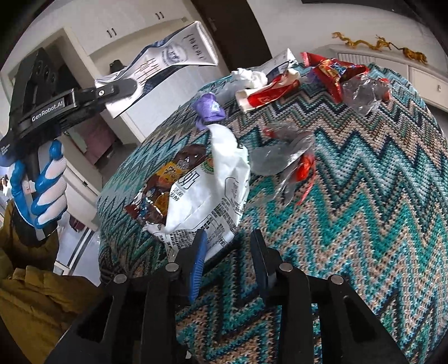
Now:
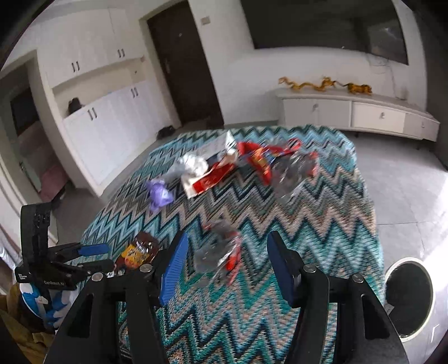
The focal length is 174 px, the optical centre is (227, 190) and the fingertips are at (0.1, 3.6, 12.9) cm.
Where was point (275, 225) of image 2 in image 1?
[355, 138]
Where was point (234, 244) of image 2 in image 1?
[310, 142]
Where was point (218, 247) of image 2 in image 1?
[284, 149]
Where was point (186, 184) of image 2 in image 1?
[241, 100]
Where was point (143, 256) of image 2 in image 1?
[183, 172]
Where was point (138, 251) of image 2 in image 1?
[179, 167]
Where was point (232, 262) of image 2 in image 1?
[307, 166]
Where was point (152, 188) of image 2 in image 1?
[200, 100]
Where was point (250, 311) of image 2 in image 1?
[328, 250]
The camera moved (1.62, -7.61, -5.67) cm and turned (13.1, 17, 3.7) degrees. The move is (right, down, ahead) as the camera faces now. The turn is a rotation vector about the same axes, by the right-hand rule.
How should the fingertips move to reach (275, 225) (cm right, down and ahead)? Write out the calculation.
In image 1: (355, 138)
Lens distortion: too large to triangulate
Depth ≈ 24.1 cm
Right of the camera ≈ 7.0 cm
Down from the camera ≈ 5.0 cm
From the fingertips = (right, down, depth) − fingertips = (7.0, 5.0, 24.1) − (0.1, 3.6, 12.9) = (6.9, 1.4, 11.2) cm
Would the fingertips close on that exact spot? no
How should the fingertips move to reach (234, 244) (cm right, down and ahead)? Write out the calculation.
In image 1: (310, 142)
Lens distortion: too large to triangulate
Depth ≈ 20.6 cm
Right of the camera ≈ 0.9 cm
Down from the camera ≈ 6.6 cm
From the fingertips = (right, down, depth) − fingertips = (0.9, 6.6, 20.6) − (0.1, 3.6, 12.9) = (0.8, 3.0, 7.7) cm
Would the fingertips close on that exact spot? no
